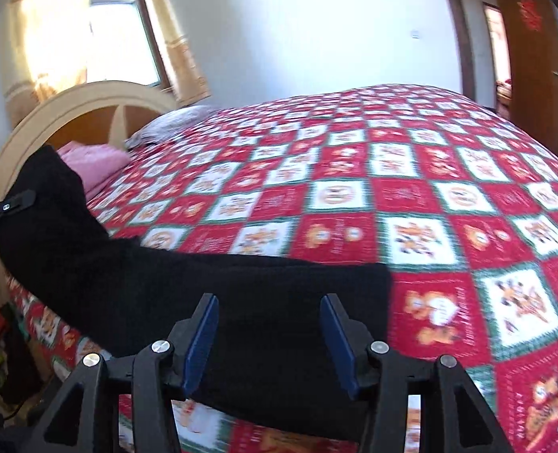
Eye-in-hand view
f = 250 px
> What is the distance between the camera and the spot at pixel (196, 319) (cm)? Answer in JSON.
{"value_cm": 8.7}
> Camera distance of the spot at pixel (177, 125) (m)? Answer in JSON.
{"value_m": 1.226}
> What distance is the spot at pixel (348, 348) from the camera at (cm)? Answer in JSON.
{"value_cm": 7.2}
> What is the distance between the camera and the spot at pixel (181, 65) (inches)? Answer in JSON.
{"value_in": 60.8}
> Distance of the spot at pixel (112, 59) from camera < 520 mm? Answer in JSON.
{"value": false}
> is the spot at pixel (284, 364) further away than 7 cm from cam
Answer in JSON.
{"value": true}
